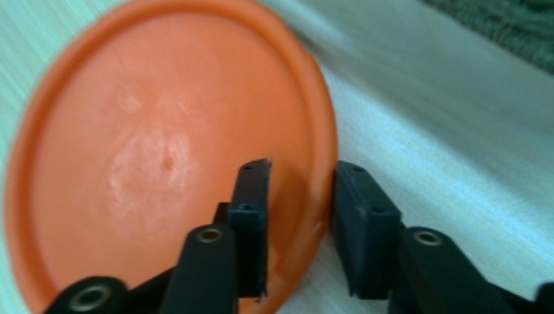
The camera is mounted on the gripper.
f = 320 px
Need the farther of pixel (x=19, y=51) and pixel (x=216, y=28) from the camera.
Pixel (x=19, y=51)
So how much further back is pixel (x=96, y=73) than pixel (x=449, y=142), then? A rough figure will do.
~1 inch
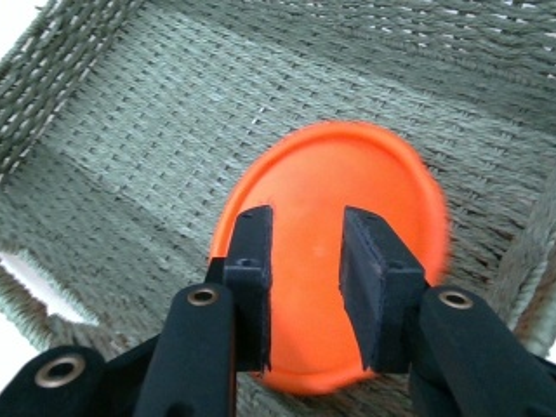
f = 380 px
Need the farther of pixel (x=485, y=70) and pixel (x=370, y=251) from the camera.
Pixel (x=485, y=70)
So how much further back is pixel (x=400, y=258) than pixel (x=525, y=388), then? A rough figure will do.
~1 inch
